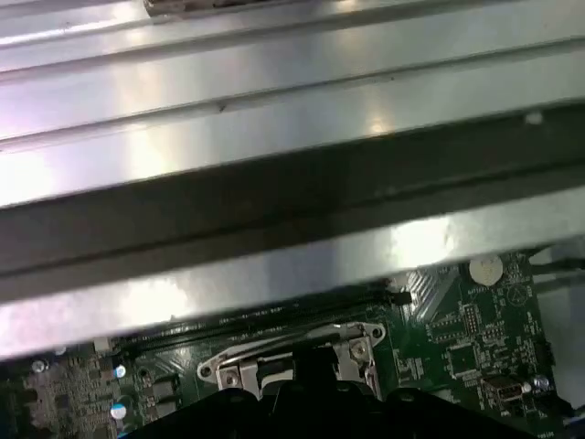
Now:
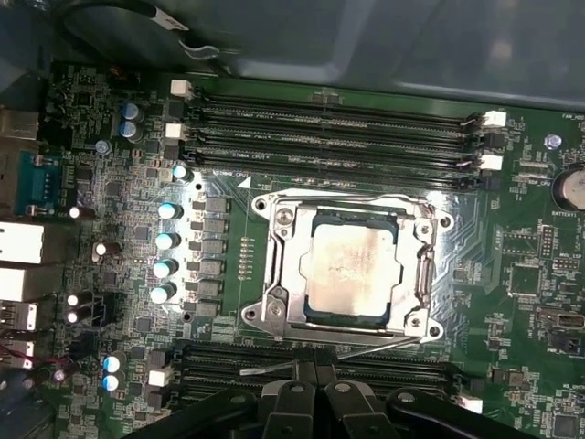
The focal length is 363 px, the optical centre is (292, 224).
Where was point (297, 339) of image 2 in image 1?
out of view
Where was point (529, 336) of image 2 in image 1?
[482, 407]
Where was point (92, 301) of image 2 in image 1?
out of view
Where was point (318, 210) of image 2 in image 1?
[259, 363]
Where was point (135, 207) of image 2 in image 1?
[88, 410]
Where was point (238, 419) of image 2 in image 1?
on the gripper
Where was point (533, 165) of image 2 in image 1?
hidden
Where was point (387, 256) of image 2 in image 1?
hidden
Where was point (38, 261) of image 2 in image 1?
out of view
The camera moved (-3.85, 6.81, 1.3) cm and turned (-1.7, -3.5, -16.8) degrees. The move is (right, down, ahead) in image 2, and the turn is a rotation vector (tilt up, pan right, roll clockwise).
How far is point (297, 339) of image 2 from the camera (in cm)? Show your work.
Match in image 1: out of view, so can't triangulate
Depth: about 18.5 cm
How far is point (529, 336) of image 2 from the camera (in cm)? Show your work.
Match in image 1: (482, 407)
Lens distortion: small
Corrected for the turn = (482, 407) rotated by (1.7, 3.5, 16.8) degrees = (446, 450)
Parallax in y = 450 - 336 = 114 px
Pixels from centre = 450 - 224 = 226 px
Depth = (focal length * move down - pixels from centre * move ahead) / parallax = (363 * 6.81 - 226 * 1.3) / 114 = (2472.03 - 293.8) / 114 = 2178.23 / 114 = 19.1 cm
